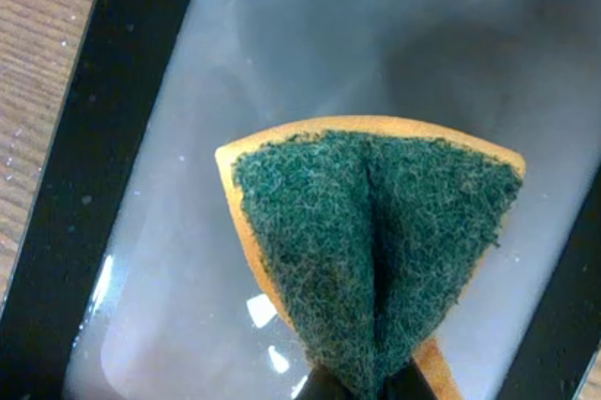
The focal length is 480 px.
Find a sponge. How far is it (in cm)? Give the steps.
Position in the image: (370, 196)
Edges: (231, 210), (462, 288)
Apparent size = √((462 − 231)² + (288 − 210)²) = 244 px
True size ≈ 4.7 cm
Distance = focal length × true size / apparent size = 480 × 4.7 / 244 = 9.2 cm
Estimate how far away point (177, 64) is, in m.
0.18
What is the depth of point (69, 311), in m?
0.19
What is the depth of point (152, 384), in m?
0.20
